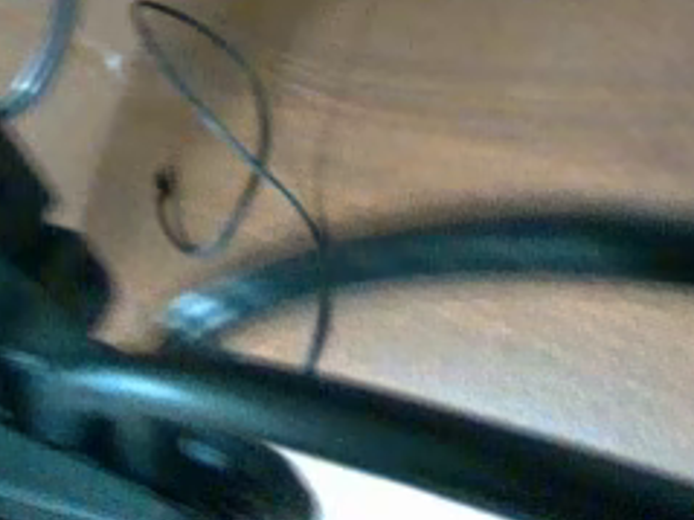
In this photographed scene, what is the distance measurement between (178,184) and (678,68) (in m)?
0.482

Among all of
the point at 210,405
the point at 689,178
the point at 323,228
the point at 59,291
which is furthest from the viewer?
the point at 323,228

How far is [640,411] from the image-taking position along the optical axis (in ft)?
1.369

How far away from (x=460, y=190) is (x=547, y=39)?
0.094m

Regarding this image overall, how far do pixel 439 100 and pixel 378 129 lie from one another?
55mm

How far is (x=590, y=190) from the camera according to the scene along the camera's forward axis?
473 millimetres

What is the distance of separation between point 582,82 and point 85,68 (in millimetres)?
603

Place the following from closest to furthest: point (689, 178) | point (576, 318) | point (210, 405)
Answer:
point (210, 405), point (689, 178), point (576, 318)

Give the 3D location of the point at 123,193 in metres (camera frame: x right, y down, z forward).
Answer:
(-0.213, -0.062, 0.912)

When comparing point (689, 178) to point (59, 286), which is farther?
point (689, 178)

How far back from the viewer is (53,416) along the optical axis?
4.33 inches

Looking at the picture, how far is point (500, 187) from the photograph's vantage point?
52.2cm

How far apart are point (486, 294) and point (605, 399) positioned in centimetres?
9.9

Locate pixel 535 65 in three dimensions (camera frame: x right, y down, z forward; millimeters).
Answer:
(104, -106, 527)

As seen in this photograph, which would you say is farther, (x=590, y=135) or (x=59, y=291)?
(x=590, y=135)

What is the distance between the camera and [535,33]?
1.751 ft

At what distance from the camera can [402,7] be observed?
63.7cm

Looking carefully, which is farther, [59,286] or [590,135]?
[590,135]

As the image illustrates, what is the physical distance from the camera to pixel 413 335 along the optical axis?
54.5 cm

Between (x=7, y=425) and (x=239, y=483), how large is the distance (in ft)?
0.096

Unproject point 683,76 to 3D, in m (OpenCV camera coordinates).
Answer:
(0.159, -0.085, 0.449)

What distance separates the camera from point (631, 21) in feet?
1.581

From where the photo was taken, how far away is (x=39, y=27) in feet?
3.013
